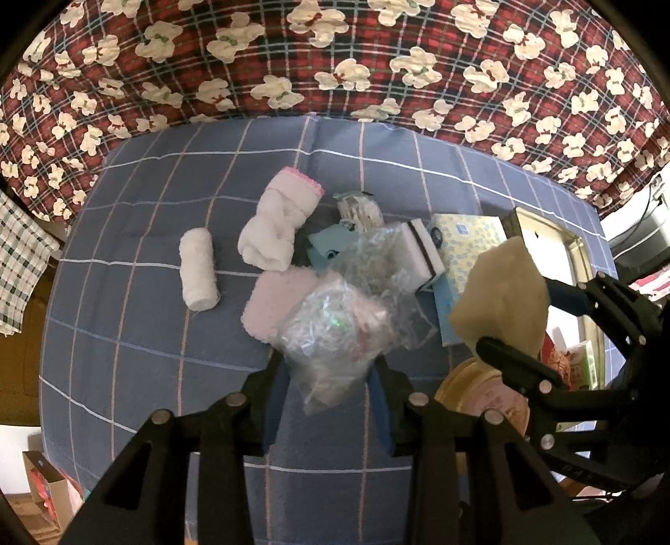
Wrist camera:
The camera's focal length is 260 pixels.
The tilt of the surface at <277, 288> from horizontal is 2 degrees.
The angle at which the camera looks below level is 66 degrees.
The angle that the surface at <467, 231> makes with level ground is 4 degrees.
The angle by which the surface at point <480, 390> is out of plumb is 90 degrees.
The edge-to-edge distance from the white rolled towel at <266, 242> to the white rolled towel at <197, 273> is 3 cm.
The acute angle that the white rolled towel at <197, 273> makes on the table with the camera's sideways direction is 73 degrees.
